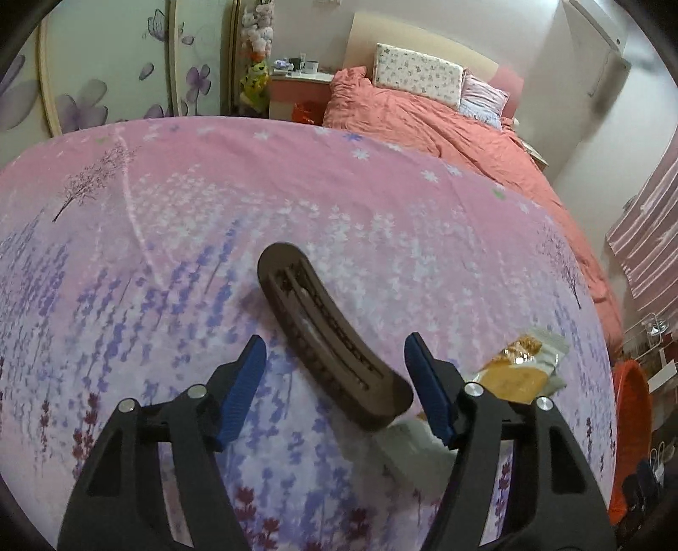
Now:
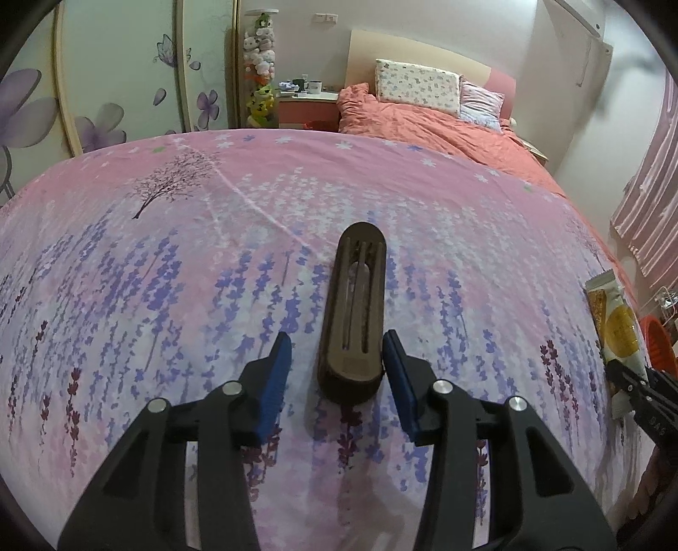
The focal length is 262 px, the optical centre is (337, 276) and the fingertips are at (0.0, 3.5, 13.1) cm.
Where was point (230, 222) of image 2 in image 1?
[108, 232]
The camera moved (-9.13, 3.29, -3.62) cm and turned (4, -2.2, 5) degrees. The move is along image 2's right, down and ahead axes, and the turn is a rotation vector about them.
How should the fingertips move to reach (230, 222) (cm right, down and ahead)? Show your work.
Match in image 1: (108, 232)
Lens distortion: too large to triangulate
Estimated depth ≈ 18.4 cm
Right of the camera ≈ -8.1 cm
Down from the camera ≈ -4.1 cm
Offset = (right, down, depth) − fingertips = (-8.1, -4.1, 18.4) − (0.0, 3.5, 13.1) = (-8.1, -7.6, 5.3) cm
If I closed now, would that point be between the fingertips? no
